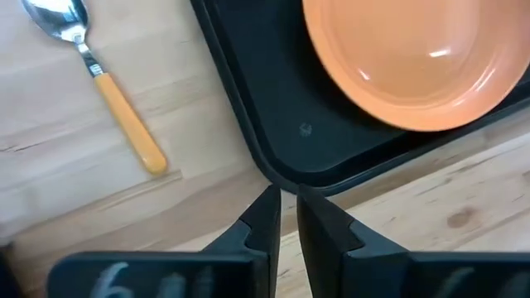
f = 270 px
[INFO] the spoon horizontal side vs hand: Left
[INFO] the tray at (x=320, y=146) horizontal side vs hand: Right
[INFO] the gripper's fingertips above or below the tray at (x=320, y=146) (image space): Below
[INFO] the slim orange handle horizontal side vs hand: Left
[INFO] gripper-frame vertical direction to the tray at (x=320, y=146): Down
